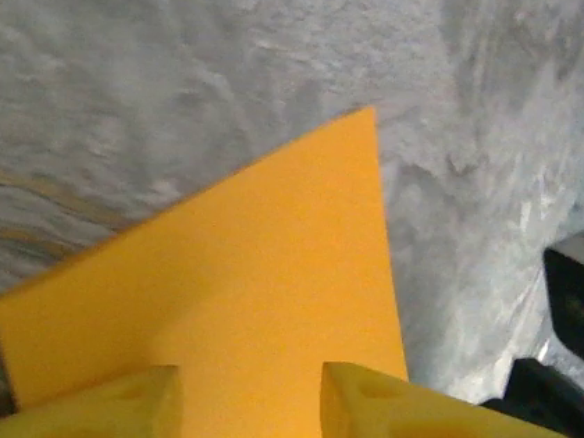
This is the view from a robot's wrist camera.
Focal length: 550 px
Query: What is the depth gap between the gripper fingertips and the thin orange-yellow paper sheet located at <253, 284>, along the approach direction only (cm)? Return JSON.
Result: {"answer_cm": 2.4}
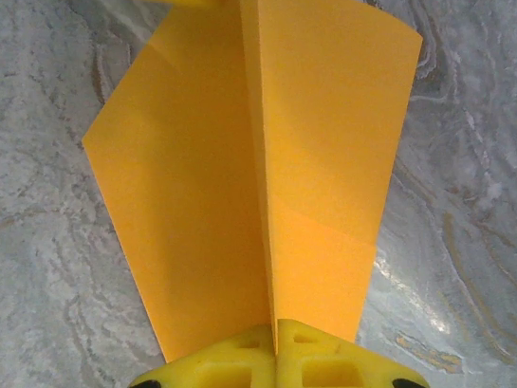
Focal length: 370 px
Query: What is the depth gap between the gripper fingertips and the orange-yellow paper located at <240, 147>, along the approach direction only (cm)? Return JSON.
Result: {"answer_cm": 4.8}
